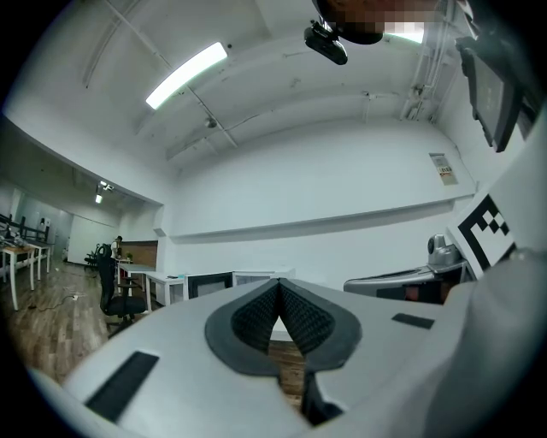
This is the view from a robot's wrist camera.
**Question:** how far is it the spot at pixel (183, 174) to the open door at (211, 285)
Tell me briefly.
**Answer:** 2.82 meters or so.

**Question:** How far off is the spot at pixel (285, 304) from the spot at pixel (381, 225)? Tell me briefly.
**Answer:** Approximately 1.70 meters.

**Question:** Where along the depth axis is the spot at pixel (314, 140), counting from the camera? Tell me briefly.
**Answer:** Depth: 1.67 meters.

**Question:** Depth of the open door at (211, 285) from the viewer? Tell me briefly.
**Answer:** 0.69 meters.

